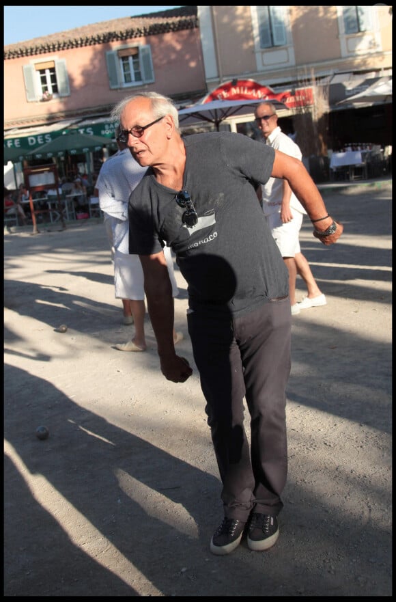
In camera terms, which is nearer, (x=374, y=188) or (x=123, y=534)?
(x=123, y=534)

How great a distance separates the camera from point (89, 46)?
114 ft

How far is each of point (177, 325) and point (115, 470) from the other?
3.49 meters

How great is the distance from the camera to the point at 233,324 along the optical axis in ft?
10.5

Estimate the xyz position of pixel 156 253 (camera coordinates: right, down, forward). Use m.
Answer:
(-0.19, -0.22, 3.33)

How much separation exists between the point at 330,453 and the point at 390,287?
4232 millimetres

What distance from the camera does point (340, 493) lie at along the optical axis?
368 centimetres

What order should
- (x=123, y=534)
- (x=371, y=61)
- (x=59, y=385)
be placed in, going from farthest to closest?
1. (x=371, y=61)
2. (x=59, y=385)
3. (x=123, y=534)

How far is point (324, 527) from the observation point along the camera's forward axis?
134 inches

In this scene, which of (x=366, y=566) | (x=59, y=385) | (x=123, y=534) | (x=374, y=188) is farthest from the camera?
(x=374, y=188)

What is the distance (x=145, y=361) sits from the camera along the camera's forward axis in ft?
21.6

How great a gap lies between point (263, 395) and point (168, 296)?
63cm

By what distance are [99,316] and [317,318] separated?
2765 mm

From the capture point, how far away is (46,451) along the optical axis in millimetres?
4762

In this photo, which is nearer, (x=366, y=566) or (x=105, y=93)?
(x=366, y=566)

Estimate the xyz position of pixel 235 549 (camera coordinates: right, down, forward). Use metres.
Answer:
(0.17, 1.13, 3.35)

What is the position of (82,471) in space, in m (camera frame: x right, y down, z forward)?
(-0.69, 1.01, 4.39)

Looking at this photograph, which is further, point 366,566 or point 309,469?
point 309,469

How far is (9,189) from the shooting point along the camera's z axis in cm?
3175

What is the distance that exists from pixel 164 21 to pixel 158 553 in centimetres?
3338

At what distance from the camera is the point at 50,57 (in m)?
35.1

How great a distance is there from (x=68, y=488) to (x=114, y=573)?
1003 millimetres

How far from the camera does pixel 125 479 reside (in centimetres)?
420
